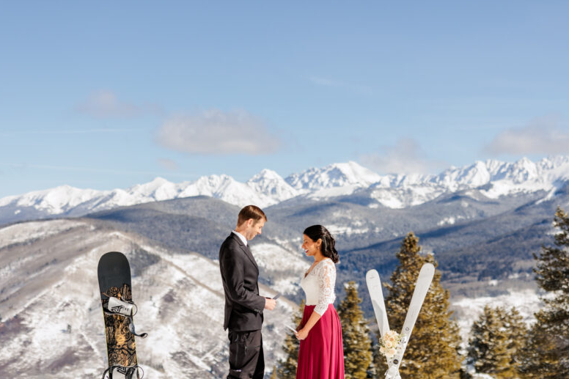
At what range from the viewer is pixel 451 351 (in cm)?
2414

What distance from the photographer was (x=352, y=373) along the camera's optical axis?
103 ft

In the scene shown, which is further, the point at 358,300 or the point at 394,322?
the point at 358,300

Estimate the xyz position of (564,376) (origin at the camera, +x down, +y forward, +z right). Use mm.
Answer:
(6447, 16600, 9642)

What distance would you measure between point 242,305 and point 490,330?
42.3 meters

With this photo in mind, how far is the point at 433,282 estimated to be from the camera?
2478 cm

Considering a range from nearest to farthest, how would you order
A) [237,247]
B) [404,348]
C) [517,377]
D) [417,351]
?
[237,247]
[404,348]
[417,351]
[517,377]

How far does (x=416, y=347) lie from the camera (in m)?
23.8

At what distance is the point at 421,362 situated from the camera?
78.1ft

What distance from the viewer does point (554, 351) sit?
58.7 feet

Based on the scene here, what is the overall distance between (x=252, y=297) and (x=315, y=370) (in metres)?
1.31

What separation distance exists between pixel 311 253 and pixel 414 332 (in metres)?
19.2

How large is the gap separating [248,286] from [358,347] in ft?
87.3

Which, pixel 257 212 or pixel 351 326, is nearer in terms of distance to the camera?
pixel 257 212

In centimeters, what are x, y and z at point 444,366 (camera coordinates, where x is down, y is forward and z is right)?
(880, 2414, 798)

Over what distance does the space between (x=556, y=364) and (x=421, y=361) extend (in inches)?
296

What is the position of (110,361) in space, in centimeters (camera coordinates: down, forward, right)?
(332, 953, -336)

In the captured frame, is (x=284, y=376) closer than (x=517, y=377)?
Yes

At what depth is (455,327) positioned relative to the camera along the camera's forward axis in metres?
31.7

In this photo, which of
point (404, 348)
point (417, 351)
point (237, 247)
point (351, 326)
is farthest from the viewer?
point (351, 326)

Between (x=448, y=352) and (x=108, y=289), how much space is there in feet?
63.5

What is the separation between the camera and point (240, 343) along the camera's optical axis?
6.20 metres

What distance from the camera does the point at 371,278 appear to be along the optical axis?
9.11 m
